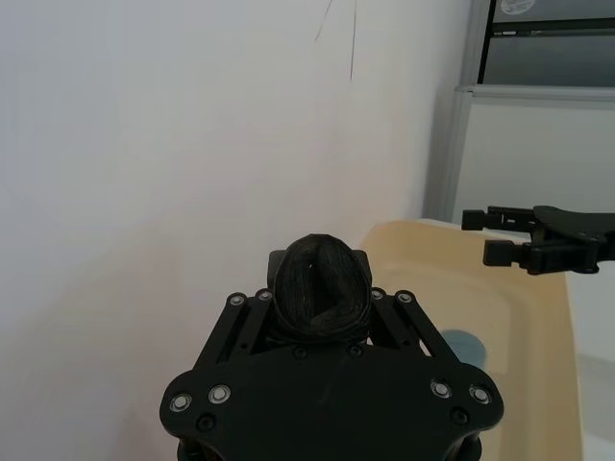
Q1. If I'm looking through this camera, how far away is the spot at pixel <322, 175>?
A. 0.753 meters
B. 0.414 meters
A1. B

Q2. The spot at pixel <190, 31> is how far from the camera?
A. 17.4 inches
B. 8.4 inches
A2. B

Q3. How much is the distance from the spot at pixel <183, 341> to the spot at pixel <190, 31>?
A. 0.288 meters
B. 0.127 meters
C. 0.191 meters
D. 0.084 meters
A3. C

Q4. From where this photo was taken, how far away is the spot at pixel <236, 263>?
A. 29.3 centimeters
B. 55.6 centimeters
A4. A

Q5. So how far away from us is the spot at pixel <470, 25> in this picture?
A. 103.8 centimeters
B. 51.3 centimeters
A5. A

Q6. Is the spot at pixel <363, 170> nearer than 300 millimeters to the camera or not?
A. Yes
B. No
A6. B

